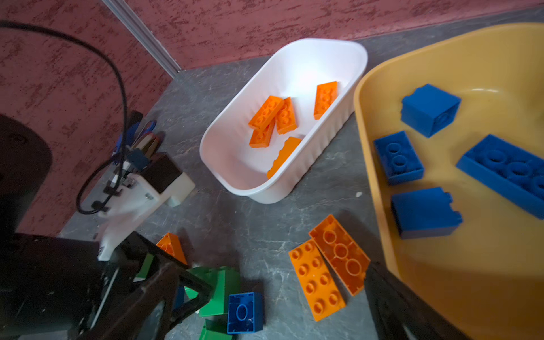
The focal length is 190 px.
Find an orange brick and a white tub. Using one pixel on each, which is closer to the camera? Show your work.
Orange brick: at (325, 301), depth: about 18.2 cm
White tub: at (308, 63), depth: about 32.7 cm
Comparison: 18.2 < 32.7
Answer: orange brick
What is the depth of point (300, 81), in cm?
35.4
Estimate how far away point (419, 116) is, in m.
0.209
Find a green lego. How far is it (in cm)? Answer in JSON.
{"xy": [223, 278], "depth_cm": 21.3}
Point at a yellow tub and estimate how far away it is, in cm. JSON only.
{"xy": [475, 272], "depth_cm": 15.4}
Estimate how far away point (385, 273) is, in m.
0.082
